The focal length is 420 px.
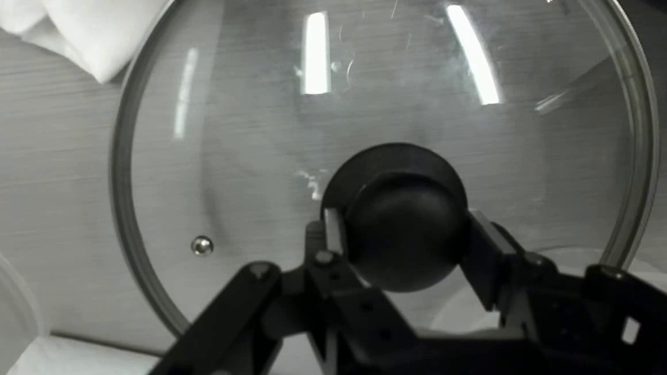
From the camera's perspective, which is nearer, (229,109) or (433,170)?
(433,170)

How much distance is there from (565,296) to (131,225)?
0.591 feet

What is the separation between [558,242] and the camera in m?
0.343

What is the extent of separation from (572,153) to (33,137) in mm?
383

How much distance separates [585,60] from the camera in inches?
10.96

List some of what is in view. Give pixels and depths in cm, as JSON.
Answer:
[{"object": "lid", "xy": [390, 101], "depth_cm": 28.7}]

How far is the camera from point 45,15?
0.748 feet

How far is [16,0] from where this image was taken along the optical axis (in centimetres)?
22.0

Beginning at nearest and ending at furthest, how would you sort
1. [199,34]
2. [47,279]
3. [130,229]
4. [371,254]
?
[371,254] < [130,229] < [199,34] < [47,279]

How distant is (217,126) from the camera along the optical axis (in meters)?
0.291

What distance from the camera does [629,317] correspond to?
11.0cm

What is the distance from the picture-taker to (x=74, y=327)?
37.0 centimetres

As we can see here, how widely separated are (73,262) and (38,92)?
0.141m

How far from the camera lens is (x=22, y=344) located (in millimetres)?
366

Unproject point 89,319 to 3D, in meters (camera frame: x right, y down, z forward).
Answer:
(-0.215, 0.117, 0.367)

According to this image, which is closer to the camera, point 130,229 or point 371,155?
point 371,155

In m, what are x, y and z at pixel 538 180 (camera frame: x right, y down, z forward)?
(0.152, -0.005, 0.317)

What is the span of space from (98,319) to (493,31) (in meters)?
0.388
